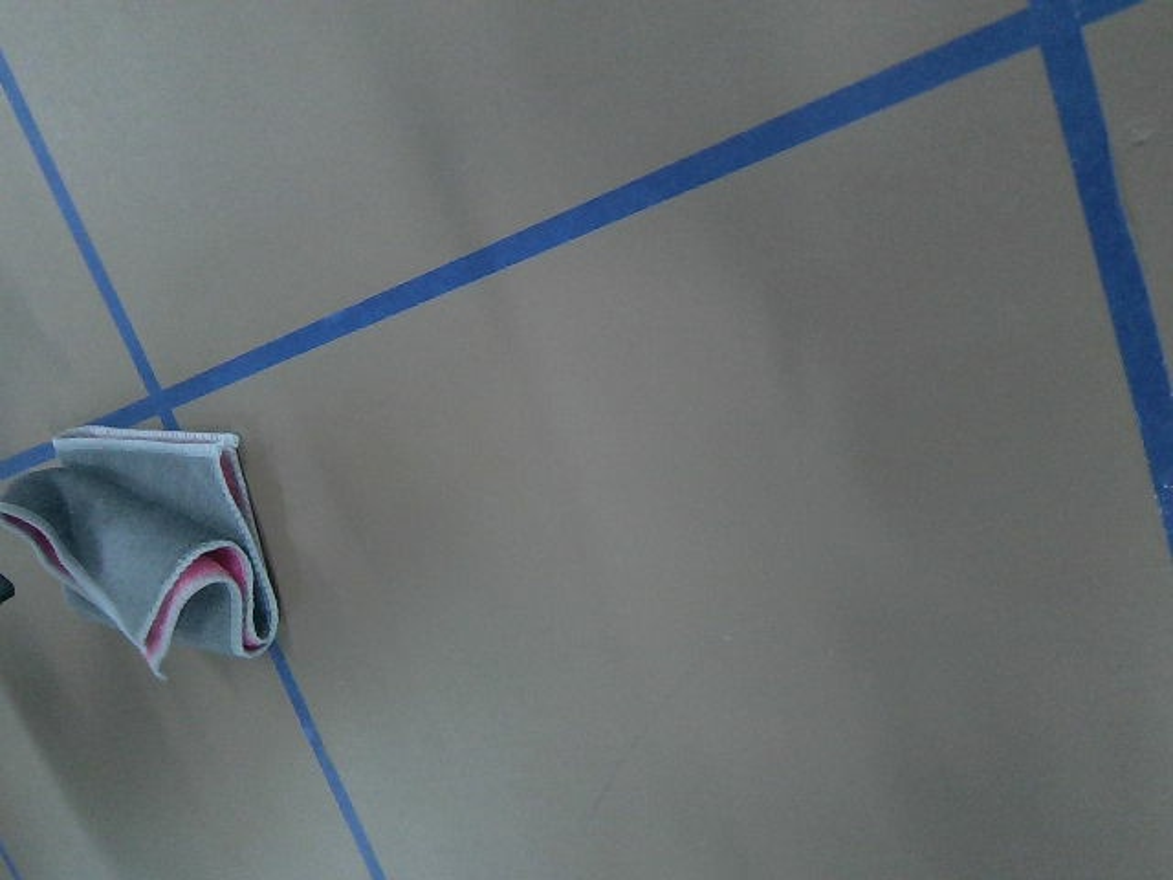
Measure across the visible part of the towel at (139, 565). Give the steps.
Actual size ≈ 12.2 cm
Edge pixels: (106, 427), (162, 661)
Size in the image = √((162 - 106)² + (661 - 427)²) = 241 px
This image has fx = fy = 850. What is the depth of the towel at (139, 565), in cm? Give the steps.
Distance from the camera = focal length × actual size / size in the image = 850 × 12.2 / 241 = 43.0 cm
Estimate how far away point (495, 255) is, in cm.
31.1
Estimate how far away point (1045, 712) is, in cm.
27.9
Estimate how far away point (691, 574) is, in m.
0.319
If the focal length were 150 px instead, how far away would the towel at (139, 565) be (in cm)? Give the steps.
Distance from the camera = focal length × actual size / size in the image = 150 × 12.2 / 241 = 7.6 cm
